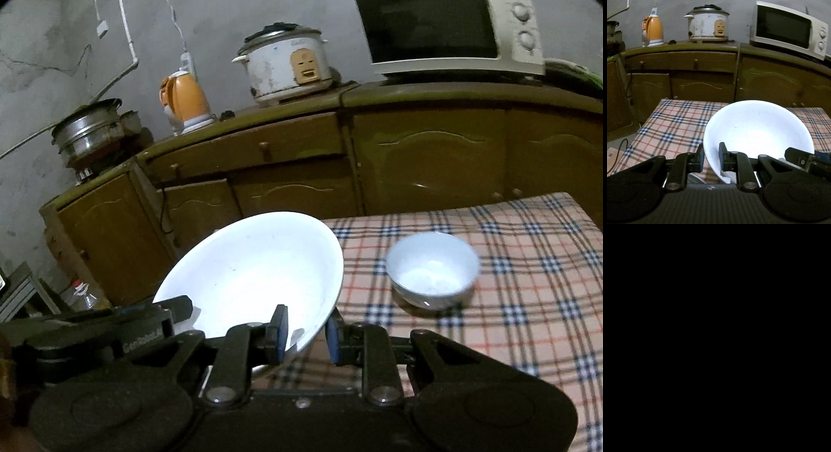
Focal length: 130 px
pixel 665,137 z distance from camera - 36.6 cm
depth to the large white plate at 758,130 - 21.4 cm
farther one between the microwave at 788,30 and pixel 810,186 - the microwave at 788,30
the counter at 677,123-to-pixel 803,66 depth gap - 8.6 cm
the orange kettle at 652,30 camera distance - 59.7 cm
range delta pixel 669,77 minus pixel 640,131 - 28.0 cm
